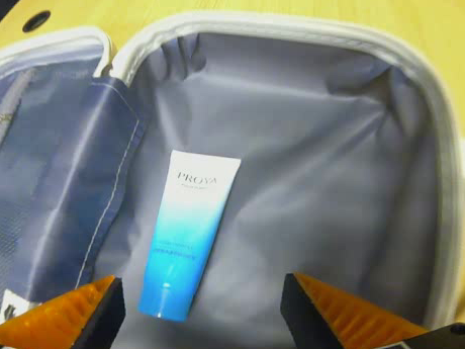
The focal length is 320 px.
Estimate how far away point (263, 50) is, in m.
0.22
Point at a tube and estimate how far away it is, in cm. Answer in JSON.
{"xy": [201, 173], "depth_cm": 21.5}
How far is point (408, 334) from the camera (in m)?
0.07
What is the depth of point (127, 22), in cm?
36.8
